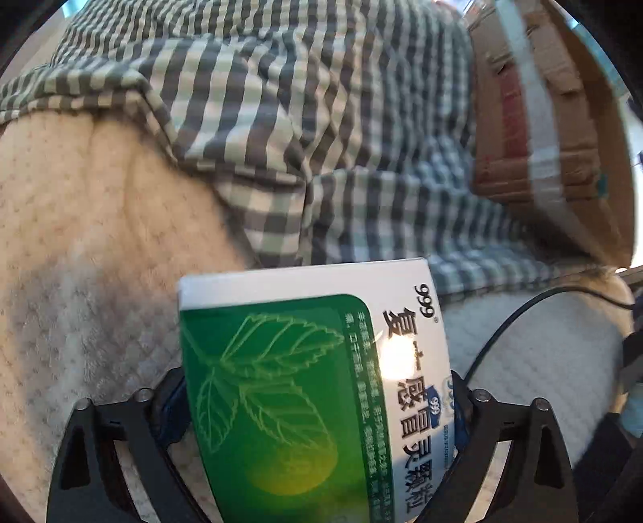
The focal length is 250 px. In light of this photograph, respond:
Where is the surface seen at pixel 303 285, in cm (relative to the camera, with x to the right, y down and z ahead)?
(-0.2, 0.3, 6.9)

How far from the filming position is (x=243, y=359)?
0.201 ft

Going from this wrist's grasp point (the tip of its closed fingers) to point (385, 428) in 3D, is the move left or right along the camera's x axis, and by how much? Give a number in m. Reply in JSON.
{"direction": "right", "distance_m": 0.022}

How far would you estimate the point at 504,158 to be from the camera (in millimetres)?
167

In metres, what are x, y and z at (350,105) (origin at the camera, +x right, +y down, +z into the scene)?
(0.031, -0.133, 0.159)

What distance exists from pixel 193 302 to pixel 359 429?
59 millimetres

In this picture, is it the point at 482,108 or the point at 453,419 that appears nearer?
the point at 453,419

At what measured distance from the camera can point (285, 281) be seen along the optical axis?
0.069 meters

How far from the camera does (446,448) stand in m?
0.063

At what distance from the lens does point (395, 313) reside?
7.2 cm

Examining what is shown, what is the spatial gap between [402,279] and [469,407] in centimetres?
5.3

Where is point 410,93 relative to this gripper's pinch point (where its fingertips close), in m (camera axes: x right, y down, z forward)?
(0.093, -0.205, 0.041)

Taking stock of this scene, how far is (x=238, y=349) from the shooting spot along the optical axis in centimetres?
6.2

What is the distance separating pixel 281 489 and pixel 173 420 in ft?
0.140

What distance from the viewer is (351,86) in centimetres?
15.6

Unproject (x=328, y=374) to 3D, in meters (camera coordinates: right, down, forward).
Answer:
(0.005, 0.027, 0.064)

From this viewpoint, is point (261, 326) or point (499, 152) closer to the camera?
point (261, 326)

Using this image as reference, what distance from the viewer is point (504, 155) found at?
16.6cm

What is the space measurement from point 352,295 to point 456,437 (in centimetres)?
6.6

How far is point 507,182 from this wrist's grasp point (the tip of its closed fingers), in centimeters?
22.9

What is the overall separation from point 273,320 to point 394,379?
40 mm

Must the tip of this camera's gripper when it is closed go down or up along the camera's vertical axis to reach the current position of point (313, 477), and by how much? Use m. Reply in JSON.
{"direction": "down", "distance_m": 0.023}

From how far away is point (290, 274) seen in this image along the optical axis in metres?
0.070
